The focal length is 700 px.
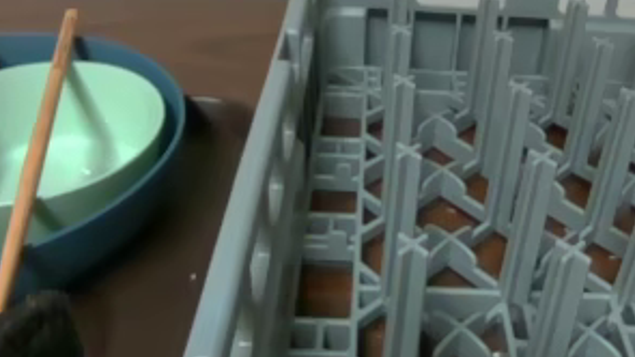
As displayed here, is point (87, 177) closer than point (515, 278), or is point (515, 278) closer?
point (515, 278)

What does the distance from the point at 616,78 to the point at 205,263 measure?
10.95 inches

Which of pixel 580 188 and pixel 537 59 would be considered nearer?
pixel 580 188

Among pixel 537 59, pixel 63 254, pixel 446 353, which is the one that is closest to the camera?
pixel 446 353

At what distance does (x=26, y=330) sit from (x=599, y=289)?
0.28m

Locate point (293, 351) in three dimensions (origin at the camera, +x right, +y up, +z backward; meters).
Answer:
(-0.008, -0.068, -0.290)

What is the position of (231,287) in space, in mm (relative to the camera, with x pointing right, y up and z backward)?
(-23, -29, -200)

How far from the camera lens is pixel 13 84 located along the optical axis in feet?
1.27

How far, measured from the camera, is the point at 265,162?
24.6 cm

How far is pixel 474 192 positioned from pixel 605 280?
0.277 ft

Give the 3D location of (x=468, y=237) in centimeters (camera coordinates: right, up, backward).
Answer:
(7.5, -2.9, -34.7)

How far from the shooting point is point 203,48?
1.732 ft

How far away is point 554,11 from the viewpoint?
43.1 cm

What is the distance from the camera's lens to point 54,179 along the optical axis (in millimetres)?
390

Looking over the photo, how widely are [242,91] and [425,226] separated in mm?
183

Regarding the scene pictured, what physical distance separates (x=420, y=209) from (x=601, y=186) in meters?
0.09

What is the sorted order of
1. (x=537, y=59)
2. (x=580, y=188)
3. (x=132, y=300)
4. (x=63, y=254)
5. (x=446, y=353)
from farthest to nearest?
1. (x=537, y=59)
2. (x=580, y=188)
3. (x=132, y=300)
4. (x=63, y=254)
5. (x=446, y=353)

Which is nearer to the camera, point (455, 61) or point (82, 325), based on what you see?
point (82, 325)

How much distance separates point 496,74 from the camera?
367 millimetres

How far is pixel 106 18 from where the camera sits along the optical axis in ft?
1.86

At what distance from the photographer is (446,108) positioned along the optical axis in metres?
0.45

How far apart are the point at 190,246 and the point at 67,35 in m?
0.14

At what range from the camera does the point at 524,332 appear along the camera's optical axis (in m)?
0.30
